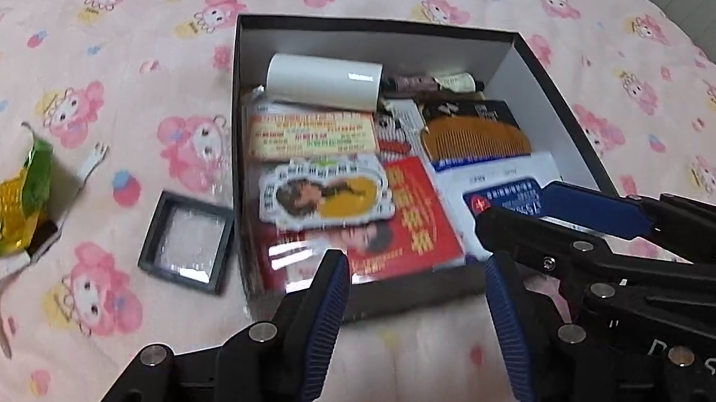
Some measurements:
1. Against the white roll, is the wooden comb positioned right or left in this shot?
right
2. If the wooden comb at (472, 141) had to go to where the black box at (379, 33) is, what would the move be in the camera's left/right, up/down and forward/back directions? [centimetres] Use signs: + is right and down and forward.
-8.8, -10.3, -1.3
3. To get the black box at (379, 33) over to the small black square case at (187, 243), would it have to go right or left in the image?
left
4. Can you confirm whether the white roll is narrower than 9cm? Write 1 for yes and 0 for no.
1
5. With the wooden comb as the fixed target, is the white roll moved down or up in the image?
down
6. On screen, must the wooden comb move down or up to reach the small black square case at (187, 243)?
down
